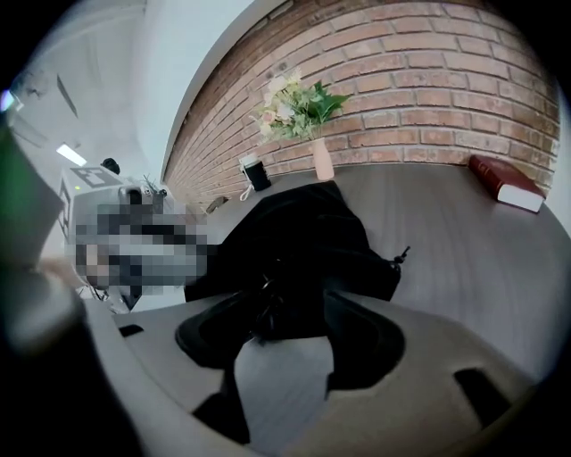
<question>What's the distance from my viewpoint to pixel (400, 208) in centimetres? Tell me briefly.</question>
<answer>Roughly 20.5 cm from the viewpoint.</answer>
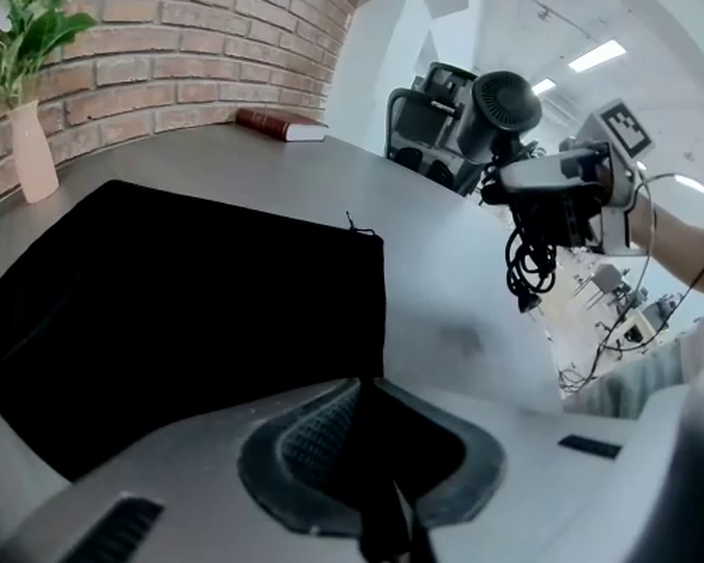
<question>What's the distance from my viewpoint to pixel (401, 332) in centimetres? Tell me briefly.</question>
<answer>Roughly 16.7 cm from the viewpoint.</answer>
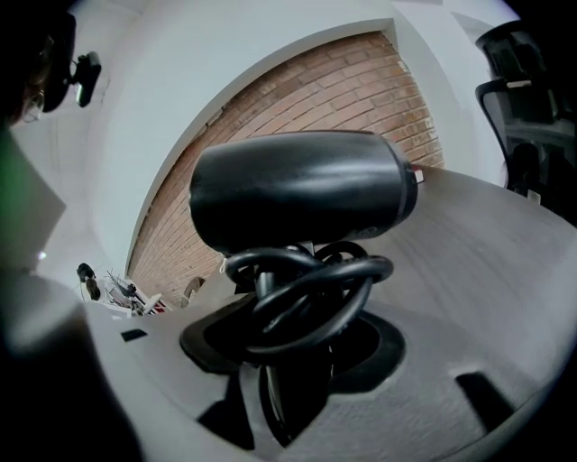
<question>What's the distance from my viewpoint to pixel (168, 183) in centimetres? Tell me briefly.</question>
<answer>Roughly 75.4 cm from the viewpoint.</answer>
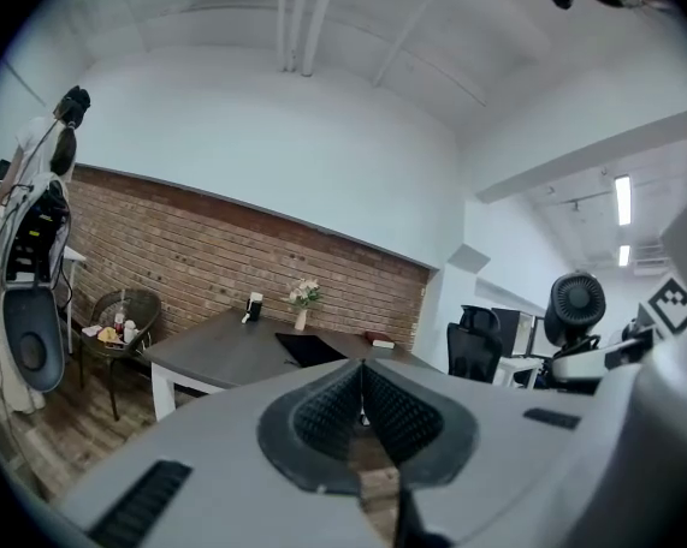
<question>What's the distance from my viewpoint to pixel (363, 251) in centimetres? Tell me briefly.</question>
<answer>Roughly 137.6 cm from the viewpoint.</answer>
